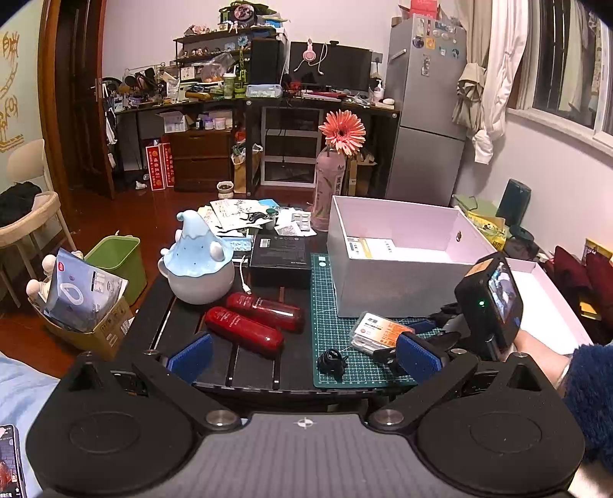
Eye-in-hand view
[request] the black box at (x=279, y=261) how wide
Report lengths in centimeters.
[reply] Looks like 9.9 cm.
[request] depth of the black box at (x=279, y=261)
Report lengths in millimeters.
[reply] Looks like 466 mm.
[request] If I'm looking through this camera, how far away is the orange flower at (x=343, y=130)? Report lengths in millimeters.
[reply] The depth is 521 mm.
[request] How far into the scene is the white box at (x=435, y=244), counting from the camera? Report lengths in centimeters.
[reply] The camera is 60.0 cm from the white box at (x=435, y=244).
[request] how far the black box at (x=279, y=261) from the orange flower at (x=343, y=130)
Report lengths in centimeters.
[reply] 29.5 cm or so.
